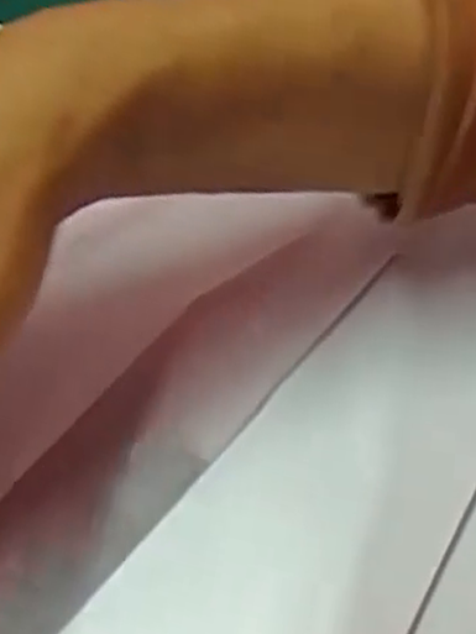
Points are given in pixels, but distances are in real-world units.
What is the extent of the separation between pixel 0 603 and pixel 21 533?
0.059 ft

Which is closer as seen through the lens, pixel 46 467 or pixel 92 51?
pixel 92 51

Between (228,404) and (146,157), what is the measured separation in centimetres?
8.6

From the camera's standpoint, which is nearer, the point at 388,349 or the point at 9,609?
the point at 9,609

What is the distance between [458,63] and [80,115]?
0.321 feet

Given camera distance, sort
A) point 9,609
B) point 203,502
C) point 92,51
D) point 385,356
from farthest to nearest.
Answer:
1. point 385,356
2. point 203,502
3. point 9,609
4. point 92,51

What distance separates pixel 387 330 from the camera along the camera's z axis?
0.298m

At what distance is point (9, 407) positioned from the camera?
242 mm

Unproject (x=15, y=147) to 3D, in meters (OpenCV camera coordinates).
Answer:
(-0.040, -0.030, 0.169)

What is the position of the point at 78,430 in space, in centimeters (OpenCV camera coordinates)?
(-4.2, 3.0, 24.3)

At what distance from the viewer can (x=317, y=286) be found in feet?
0.979

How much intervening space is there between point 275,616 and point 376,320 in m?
0.108

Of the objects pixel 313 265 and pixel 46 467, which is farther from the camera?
pixel 313 265

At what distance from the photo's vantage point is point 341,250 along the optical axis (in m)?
0.312

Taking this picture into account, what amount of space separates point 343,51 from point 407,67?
0.76 inches

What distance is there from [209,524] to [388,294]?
10.5cm

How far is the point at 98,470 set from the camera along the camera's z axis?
0.794 feet

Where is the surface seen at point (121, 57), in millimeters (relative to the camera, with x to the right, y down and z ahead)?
(-22, -49, 183)

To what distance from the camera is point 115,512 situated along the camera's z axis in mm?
240

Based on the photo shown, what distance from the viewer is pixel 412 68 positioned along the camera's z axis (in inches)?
8.86

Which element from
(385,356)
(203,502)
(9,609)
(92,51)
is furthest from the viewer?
(385,356)

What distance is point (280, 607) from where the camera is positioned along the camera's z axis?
23.2 centimetres

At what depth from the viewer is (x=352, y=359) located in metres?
0.288
